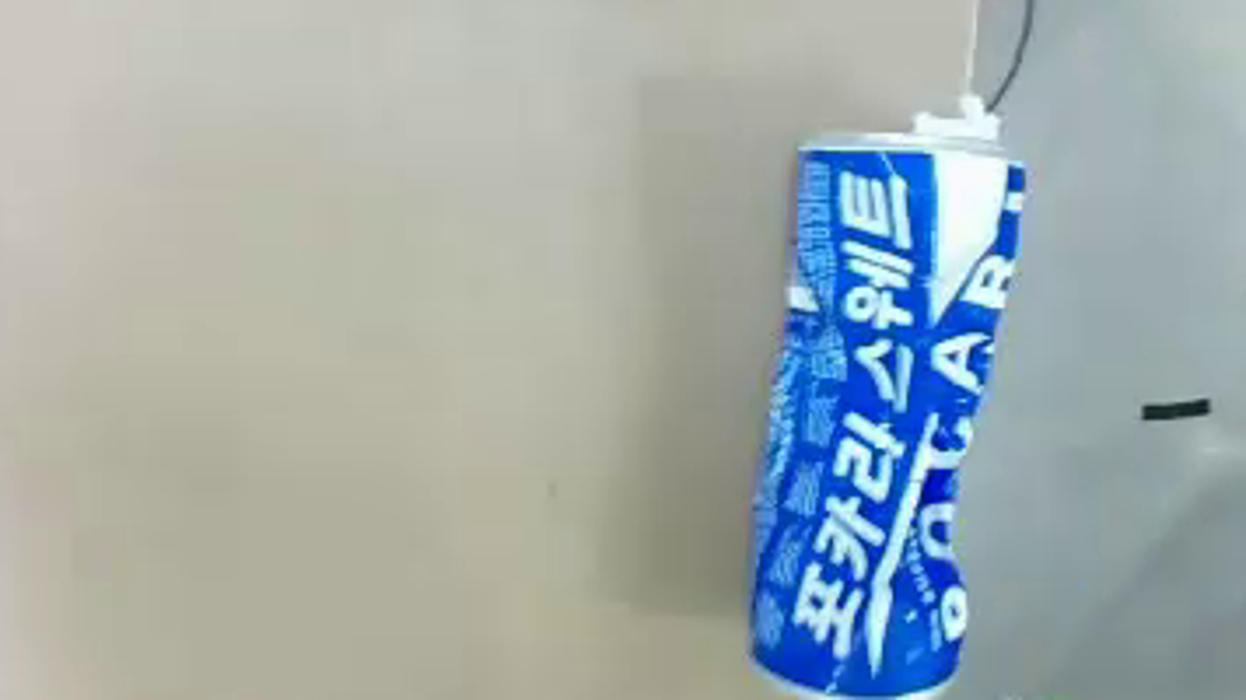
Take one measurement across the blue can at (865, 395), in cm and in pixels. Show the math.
Actual span ~ 4.8 cm
Edge pixels: (775, 383), (976, 410)
Apparent span = sqrt((976 - 775)**2 + (410 - 383)**2) = 203 px
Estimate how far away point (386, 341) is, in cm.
29.8
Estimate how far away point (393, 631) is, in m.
0.31
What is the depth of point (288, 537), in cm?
30.4
